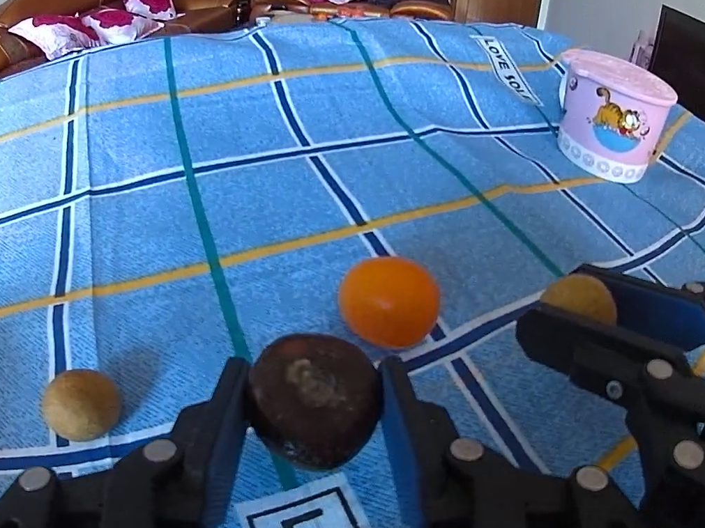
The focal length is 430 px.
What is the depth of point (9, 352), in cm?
15.3
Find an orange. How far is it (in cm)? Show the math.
Location: (389, 301)
Edges: (338, 303), (440, 303)
Span in the image = 440 - 338 = 102 px
Real span ≈ 3.9 cm
Depth = focal length · real span / span in the image = 430 · 3.9 / 102 = 16.4 cm
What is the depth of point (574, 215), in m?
0.23
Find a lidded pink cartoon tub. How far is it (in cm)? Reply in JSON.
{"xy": [616, 113], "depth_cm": 24.1}
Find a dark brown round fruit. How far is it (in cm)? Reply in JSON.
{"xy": [316, 406], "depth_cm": 10.2}
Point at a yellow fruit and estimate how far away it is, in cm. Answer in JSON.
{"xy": [579, 298], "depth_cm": 11.1}
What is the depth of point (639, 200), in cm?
25.6
